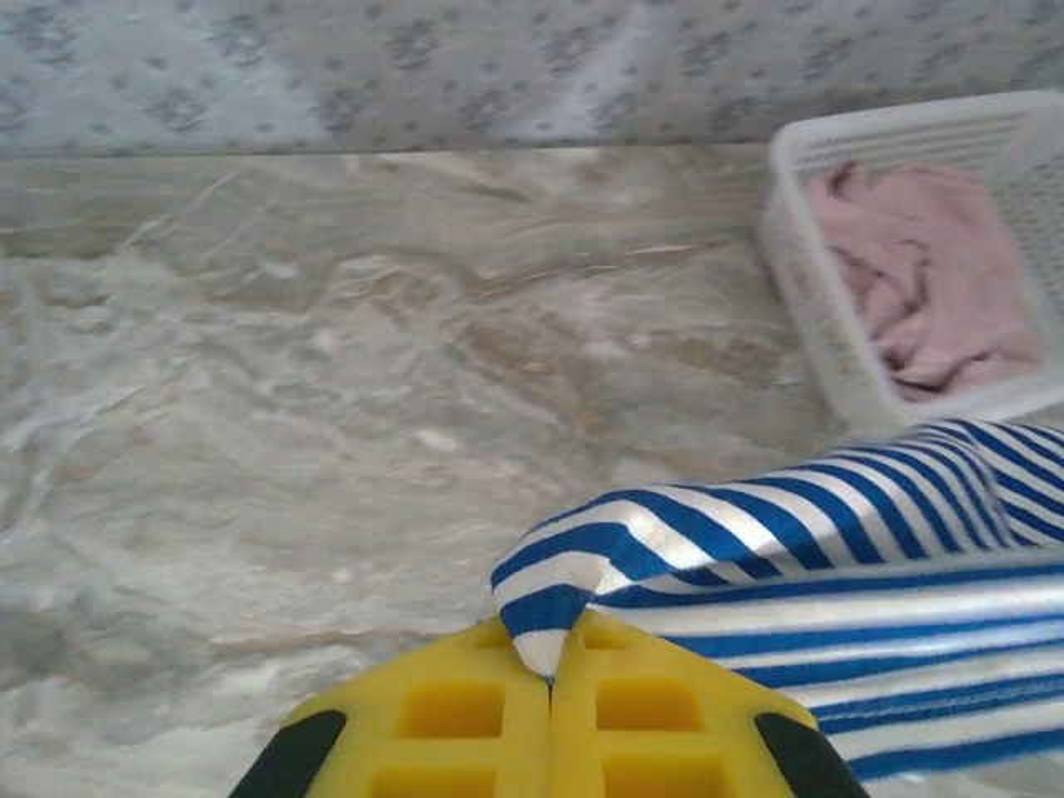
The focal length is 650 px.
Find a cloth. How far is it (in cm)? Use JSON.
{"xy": [918, 236], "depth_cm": 56.9}
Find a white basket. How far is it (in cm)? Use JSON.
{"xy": [1003, 137], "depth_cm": 60.8}
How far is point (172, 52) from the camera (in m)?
0.434
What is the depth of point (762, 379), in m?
0.554
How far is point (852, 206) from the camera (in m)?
0.556
